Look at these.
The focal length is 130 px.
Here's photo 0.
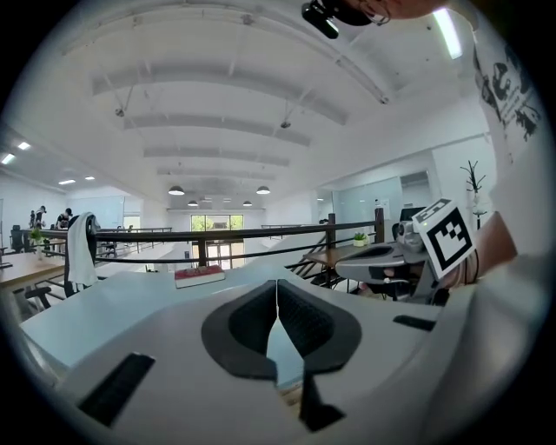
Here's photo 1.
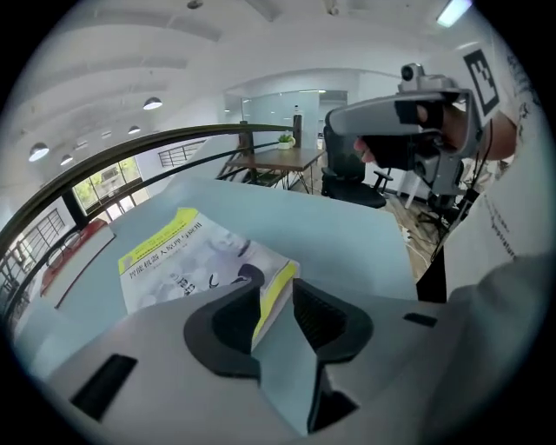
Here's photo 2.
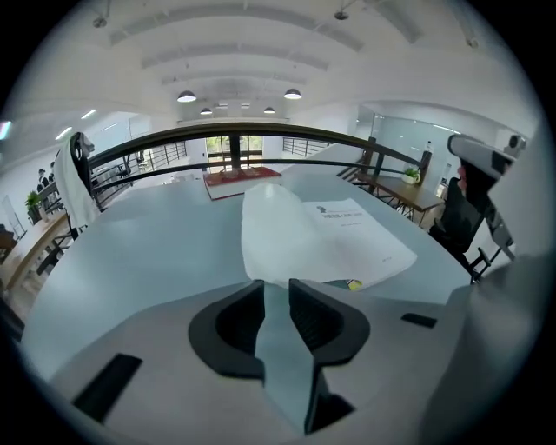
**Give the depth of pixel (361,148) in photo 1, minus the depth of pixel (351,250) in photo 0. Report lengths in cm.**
-116 cm

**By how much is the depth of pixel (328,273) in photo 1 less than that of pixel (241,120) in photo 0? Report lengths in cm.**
264 cm

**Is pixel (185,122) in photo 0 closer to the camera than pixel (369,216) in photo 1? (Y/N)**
N

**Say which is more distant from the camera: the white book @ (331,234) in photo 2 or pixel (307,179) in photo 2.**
pixel (307,179) in photo 2

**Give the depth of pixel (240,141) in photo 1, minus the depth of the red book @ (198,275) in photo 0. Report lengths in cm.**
230 cm

